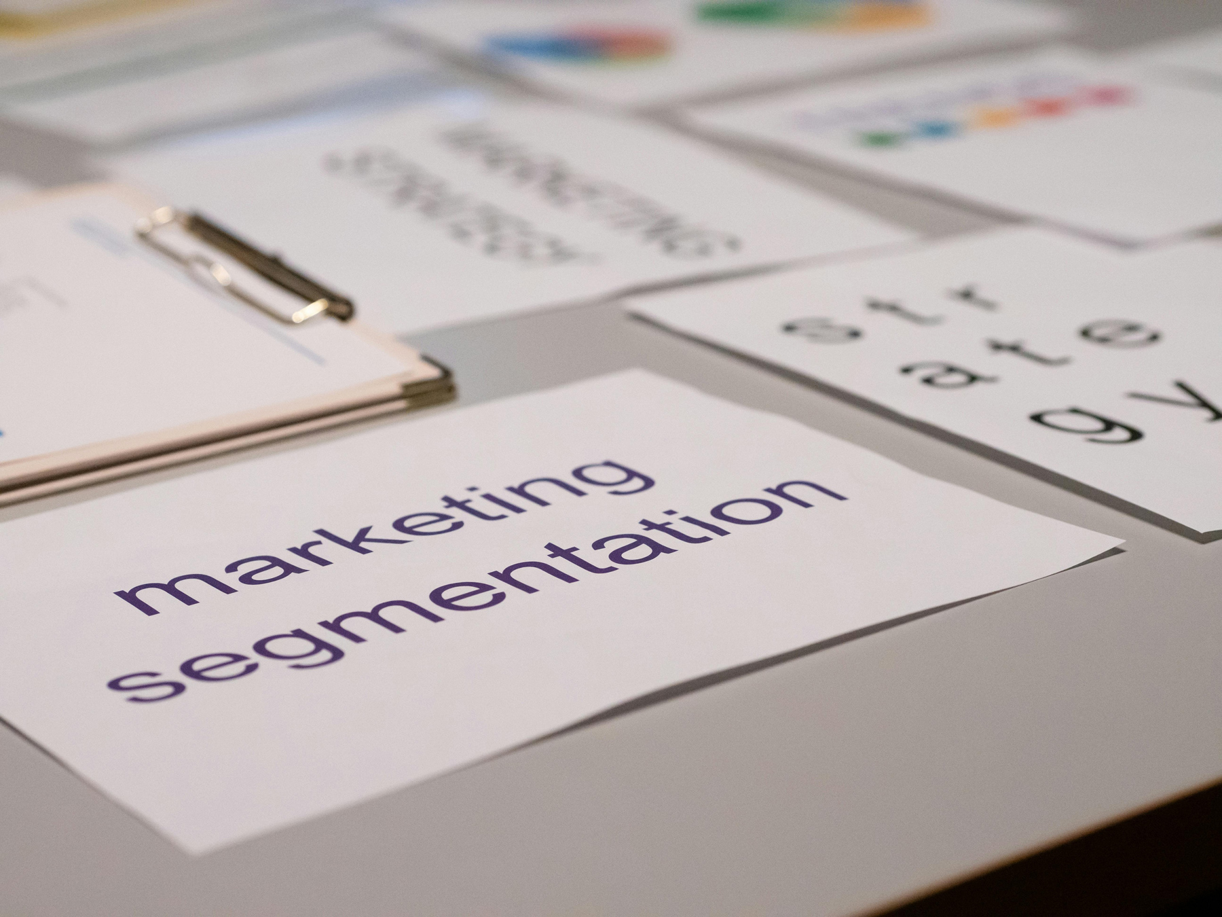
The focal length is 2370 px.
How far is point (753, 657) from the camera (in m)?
0.614
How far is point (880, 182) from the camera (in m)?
0.962
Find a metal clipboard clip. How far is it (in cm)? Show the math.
Position in the image: (246, 258)
Endpoints: (140, 219), (351, 317)
Apparent span = sqrt((351 - 140)^2 + (317 - 219)^2) = 233 px
Real span: about 8.0 cm
Depth = focal length * real span / apparent span = 2370 * 8.0 / 233 = 81.4 cm
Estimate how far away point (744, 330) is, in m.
0.793
